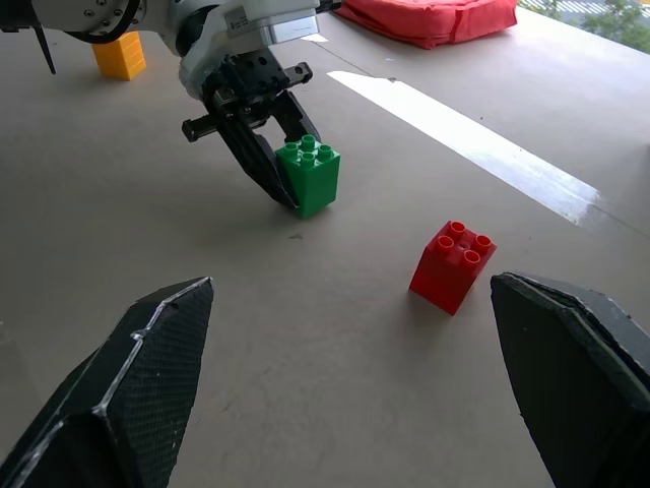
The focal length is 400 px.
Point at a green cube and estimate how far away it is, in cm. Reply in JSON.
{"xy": [310, 162], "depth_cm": 24.4}
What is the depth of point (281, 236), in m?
0.255
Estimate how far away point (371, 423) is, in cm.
18.1
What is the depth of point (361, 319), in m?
0.218
